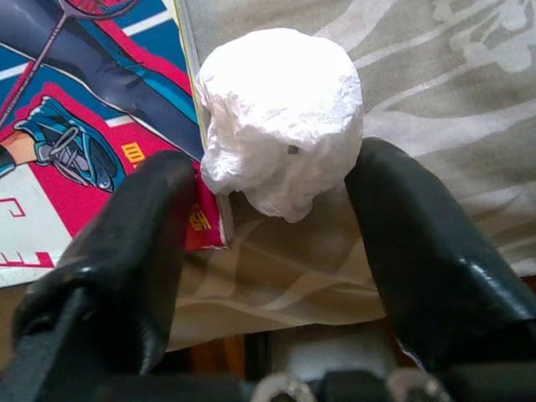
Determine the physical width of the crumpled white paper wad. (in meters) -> 0.040 m
